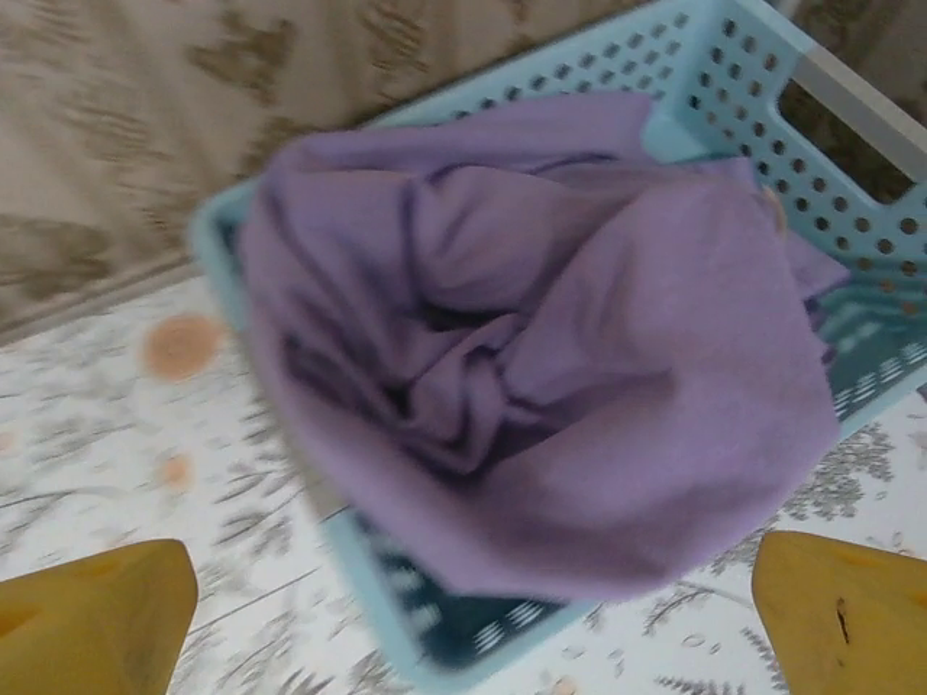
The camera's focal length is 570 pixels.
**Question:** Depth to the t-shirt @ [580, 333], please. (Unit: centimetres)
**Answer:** It's about 20.0 centimetres away.

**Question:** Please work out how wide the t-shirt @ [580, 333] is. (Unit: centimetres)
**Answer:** Maybe 17.4 centimetres.

